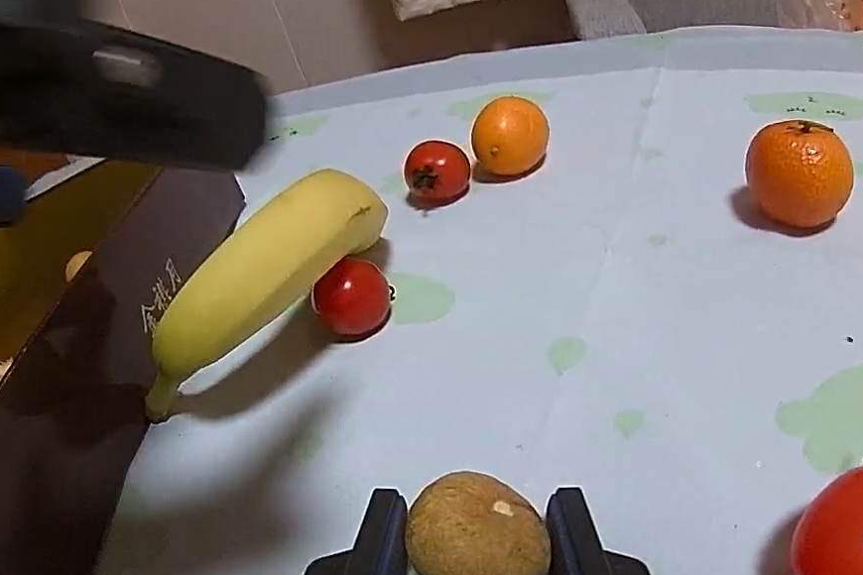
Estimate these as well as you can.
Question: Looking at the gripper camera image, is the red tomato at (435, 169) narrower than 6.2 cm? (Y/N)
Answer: Y

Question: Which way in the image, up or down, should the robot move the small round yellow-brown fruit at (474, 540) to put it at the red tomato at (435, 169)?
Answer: up

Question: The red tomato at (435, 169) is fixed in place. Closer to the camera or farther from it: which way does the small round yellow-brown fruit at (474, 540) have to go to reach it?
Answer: farther

